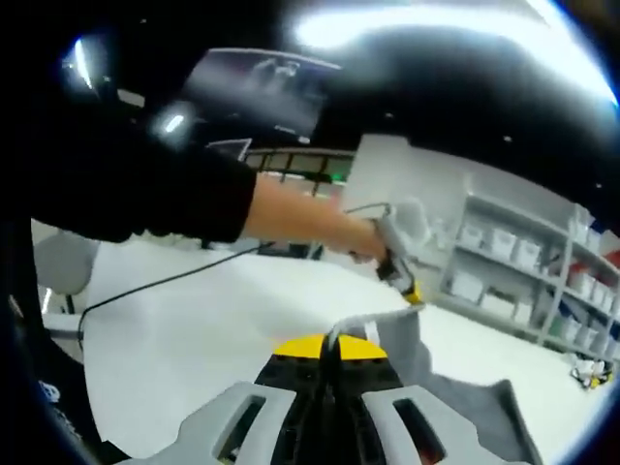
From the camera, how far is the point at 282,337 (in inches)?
12.01

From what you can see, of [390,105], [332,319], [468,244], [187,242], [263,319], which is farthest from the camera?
[390,105]

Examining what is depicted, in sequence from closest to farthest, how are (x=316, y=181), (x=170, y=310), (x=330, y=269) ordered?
(x=170, y=310), (x=330, y=269), (x=316, y=181)

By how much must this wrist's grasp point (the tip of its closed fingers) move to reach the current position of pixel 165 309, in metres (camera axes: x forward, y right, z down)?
(0.102, -0.251, 0.047)

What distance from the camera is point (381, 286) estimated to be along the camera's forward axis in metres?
1.02

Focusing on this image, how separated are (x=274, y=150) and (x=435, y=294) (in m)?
4.87

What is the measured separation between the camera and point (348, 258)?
2.90 m

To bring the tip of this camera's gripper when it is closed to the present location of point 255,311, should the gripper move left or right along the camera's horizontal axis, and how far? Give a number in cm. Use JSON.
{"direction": "left", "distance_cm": 14.0}

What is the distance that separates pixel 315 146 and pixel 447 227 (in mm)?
3274

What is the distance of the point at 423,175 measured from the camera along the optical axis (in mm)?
2571

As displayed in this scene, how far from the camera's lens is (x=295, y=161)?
453.0cm

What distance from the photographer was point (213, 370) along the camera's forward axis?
173 mm

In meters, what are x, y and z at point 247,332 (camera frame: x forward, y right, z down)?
(0.280, -0.117, 0.141)

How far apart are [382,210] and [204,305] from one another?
2709 millimetres

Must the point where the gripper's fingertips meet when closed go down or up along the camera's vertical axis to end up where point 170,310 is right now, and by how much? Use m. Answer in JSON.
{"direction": "down", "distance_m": 0.049}

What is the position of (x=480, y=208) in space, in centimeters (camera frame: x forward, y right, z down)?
(189.5, 185.6, -39.1)

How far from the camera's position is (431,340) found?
0.46 metres

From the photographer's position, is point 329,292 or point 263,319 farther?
point 329,292

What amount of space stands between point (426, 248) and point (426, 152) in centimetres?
142.7

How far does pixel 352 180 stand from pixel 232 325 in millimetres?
2915

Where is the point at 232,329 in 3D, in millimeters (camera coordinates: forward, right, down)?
(270, -139, 134)

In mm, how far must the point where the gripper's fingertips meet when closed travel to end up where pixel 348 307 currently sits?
452

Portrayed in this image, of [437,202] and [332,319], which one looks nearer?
[332,319]

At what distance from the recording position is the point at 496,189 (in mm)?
1992

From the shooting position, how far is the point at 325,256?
306.8 centimetres

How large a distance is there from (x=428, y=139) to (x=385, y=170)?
88.2 centimetres

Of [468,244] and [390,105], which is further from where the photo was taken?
[390,105]
